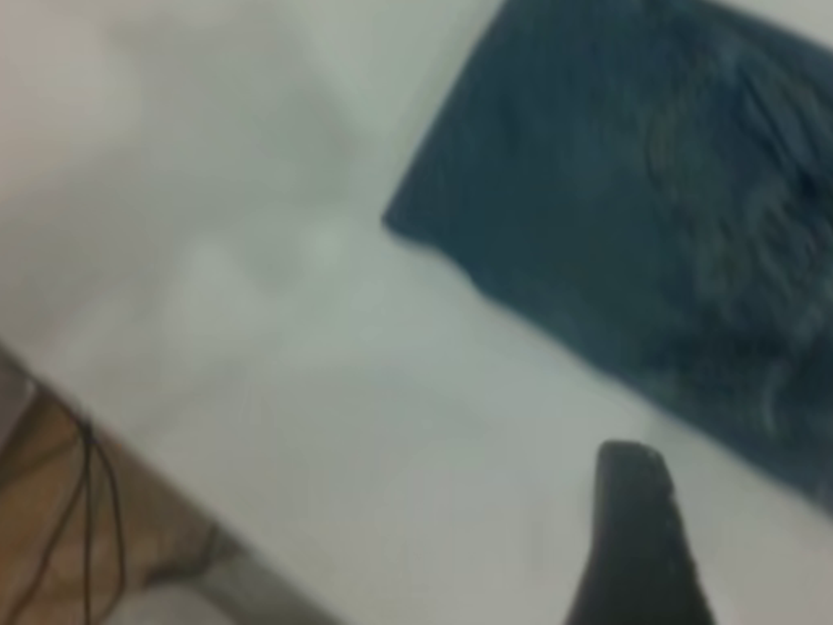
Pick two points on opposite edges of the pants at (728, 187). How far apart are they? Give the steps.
Actual size: about 19.2 cm
Endpoints: (623, 380), (808, 42)
Size in pixels = sqrt((808 - 623)^2 + (380 - 42)^2) = 385 px
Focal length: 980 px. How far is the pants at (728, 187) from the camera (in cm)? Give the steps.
Depth = focal length * actual size / size in pixels = 980 * 19.2 / 385 = 48.9 cm
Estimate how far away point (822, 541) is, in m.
0.47
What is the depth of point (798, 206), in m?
0.47
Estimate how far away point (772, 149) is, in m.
0.48
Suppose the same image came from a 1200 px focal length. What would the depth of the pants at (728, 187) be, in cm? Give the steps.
Depth = focal length * actual size / size in pixels = 1200 * 19.2 / 385 = 59.8 cm
